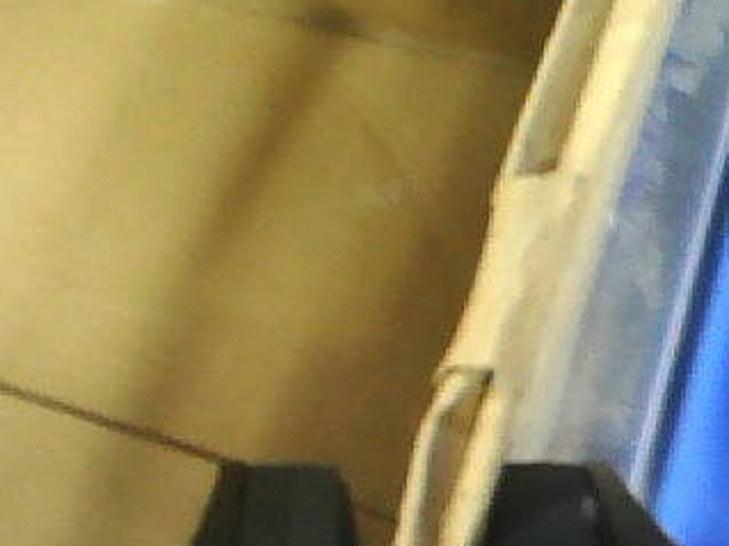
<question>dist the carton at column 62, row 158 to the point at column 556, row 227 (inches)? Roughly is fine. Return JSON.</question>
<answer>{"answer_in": 10}</answer>
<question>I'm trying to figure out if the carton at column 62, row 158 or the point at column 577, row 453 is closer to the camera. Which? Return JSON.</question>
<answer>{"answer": "point at column 577, row 453"}</answer>
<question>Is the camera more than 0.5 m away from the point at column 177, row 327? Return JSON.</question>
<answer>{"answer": false}</answer>
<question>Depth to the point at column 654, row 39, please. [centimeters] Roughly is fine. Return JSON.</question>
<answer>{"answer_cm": 13}</answer>
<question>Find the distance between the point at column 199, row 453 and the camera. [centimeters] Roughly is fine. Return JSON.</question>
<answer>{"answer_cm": 30}</answer>
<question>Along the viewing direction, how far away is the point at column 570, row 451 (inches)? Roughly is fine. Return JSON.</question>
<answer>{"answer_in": 11}</answer>
